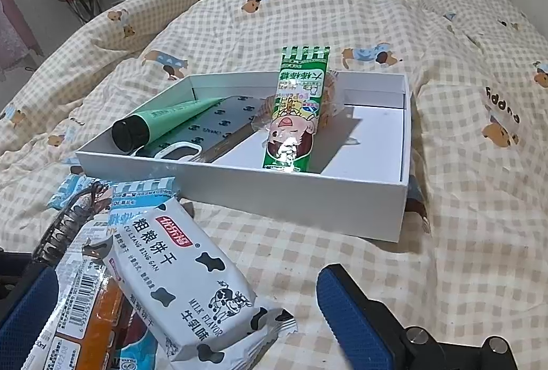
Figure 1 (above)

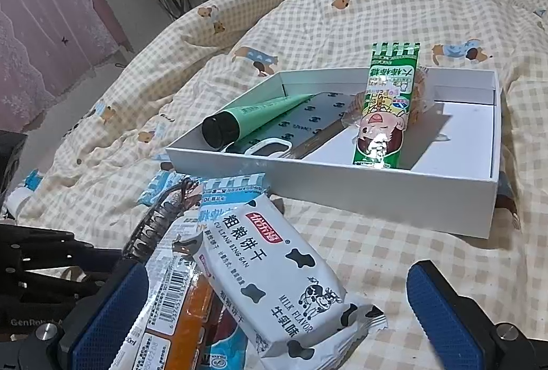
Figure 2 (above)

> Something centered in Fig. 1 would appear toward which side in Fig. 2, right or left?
Right.
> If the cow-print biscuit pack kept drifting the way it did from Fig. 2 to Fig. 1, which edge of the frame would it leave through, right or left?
Left.
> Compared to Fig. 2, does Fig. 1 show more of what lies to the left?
No.
